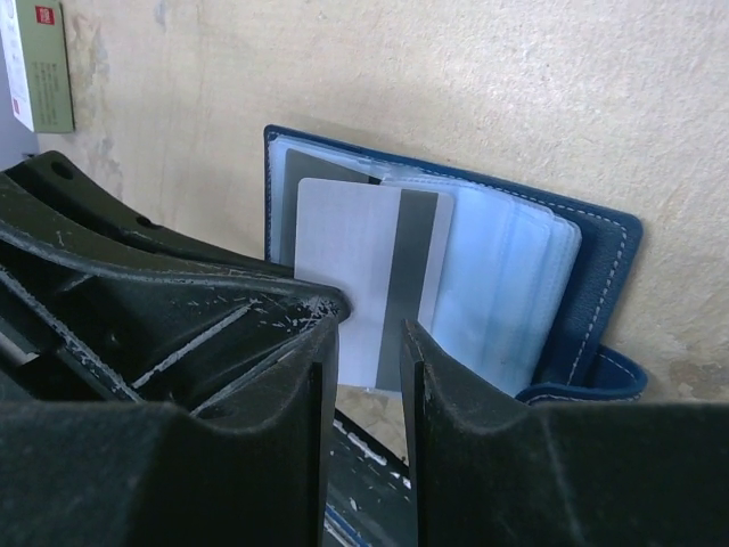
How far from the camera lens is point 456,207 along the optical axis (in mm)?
153

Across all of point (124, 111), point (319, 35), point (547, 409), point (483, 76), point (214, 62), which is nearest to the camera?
point (547, 409)

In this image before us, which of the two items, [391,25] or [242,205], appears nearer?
[391,25]

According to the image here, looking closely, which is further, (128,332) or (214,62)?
(214,62)

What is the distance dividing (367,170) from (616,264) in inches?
3.61

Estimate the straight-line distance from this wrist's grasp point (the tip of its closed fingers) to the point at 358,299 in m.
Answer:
0.024

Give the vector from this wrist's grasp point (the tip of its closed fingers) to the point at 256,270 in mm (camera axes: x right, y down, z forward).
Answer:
(-42, -19, 17)

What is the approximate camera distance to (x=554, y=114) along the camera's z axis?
13.3 cm

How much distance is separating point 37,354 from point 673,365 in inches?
7.59

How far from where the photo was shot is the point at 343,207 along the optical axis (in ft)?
0.524

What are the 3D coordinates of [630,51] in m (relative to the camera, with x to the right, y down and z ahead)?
(0.068, -0.060, 0.117)

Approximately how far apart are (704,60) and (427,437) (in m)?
0.111

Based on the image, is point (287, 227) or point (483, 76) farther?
point (287, 227)

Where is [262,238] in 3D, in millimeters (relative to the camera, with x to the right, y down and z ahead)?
(-62, -23, 252)

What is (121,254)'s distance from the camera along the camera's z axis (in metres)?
0.143

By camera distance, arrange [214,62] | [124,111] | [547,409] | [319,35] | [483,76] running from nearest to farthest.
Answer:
[547,409], [483,76], [319,35], [214,62], [124,111]

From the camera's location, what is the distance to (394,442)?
21.6cm

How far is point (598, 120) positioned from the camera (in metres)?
0.125

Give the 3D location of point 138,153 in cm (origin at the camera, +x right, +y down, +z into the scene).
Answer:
(-17.9, -9.7, 34.0)

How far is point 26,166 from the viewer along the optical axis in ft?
0.482

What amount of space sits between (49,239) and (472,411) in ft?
0.429

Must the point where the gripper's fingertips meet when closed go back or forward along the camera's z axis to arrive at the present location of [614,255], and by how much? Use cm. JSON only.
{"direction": "back", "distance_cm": 2.3}

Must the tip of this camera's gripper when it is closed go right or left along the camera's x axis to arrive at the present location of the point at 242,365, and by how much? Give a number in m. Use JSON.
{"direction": "left", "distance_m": 0.048}

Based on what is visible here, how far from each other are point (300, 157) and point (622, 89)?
117mm

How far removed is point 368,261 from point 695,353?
10.4cm

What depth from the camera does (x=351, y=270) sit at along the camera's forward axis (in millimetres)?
168

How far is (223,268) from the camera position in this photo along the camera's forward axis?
159mm
